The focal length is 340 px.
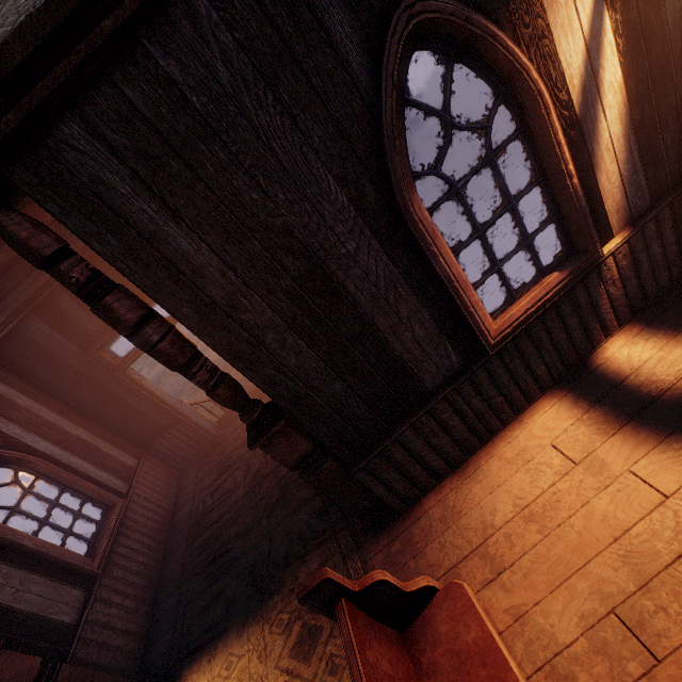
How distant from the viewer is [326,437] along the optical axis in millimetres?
2748

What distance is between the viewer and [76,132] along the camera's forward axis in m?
1.66

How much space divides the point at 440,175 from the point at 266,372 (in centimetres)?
176

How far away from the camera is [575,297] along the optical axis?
288cm

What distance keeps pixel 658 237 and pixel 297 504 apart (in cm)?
452

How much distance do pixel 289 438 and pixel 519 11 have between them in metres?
3.14

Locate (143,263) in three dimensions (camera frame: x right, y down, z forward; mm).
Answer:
(-1128, -441, 1946)

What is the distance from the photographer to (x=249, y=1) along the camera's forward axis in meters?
1.66

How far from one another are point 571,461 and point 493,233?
5.42 meters

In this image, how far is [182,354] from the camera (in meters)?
2.25

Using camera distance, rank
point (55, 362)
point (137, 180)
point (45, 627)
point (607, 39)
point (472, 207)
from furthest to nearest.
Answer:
point (472, 207) → point (55, 362) → point (45, 627) → point (607, 39) → point (137, 180)

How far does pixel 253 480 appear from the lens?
5148 mm

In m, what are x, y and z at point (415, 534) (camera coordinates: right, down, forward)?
(0.67, 1.75, 3.08)

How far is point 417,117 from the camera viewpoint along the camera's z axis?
23.2m

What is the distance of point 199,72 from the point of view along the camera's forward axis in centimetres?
171

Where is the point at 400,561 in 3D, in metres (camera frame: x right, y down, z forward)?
(0.52, 1.94, 3.00)

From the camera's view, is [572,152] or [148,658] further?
[148,658]

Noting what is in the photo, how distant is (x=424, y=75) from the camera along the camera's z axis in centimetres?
3198

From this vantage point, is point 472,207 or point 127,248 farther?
point 472,207

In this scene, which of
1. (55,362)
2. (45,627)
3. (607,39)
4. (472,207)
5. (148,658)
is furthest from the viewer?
(472,207)

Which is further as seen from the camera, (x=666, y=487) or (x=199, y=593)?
(x=199, y=593)

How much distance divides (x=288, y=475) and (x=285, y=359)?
9.49 feet

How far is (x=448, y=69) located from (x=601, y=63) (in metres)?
1.13
